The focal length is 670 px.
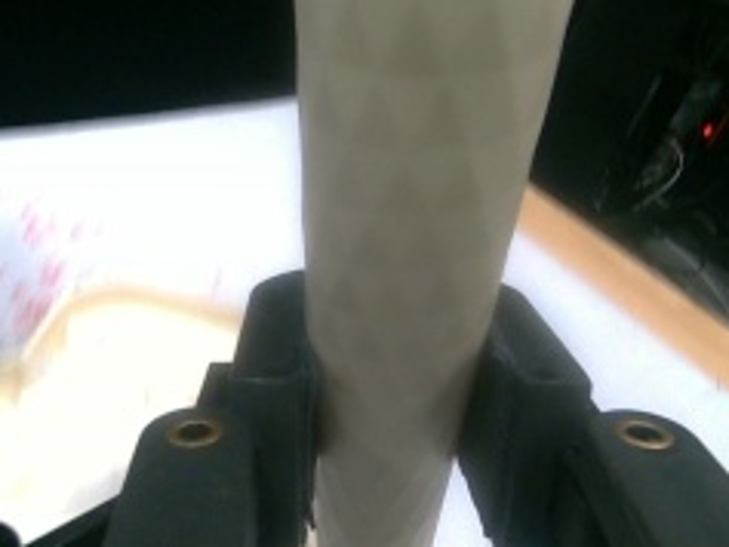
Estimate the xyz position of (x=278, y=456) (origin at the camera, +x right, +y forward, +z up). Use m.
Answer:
(-0.010, 0.077, -0.021)

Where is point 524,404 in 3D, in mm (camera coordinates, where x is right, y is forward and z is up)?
(18, 77, -15)

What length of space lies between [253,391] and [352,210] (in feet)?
0.077

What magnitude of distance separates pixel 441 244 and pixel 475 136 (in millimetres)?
12

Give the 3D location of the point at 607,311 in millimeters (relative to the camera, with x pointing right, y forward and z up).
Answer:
(158, 445, -26)

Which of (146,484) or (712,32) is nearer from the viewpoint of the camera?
(146,484)

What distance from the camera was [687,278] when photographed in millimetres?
1863

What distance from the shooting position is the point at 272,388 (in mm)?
75

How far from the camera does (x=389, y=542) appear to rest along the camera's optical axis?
10.9 centimetres

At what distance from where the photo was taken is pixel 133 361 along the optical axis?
32.5 cm

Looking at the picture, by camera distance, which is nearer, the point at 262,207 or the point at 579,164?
the point at 262,207

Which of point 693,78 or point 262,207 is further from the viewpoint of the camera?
point 693,78

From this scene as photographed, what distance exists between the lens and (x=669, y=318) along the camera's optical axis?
1.587ft

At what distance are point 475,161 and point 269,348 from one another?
3.5 cm

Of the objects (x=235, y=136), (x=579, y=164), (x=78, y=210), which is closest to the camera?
(x=78, y=210)

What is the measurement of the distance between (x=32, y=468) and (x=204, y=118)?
34.5cm

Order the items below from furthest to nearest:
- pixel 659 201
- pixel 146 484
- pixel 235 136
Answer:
pixel 659 201 > pixel 235 136 > pixel 146 484

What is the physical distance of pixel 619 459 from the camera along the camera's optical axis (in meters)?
0.067

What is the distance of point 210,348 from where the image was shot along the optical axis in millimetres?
347

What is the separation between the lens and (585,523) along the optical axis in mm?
72

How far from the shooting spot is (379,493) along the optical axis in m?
0.097

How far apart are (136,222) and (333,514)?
338 millimetres

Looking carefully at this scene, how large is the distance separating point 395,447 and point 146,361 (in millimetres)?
264
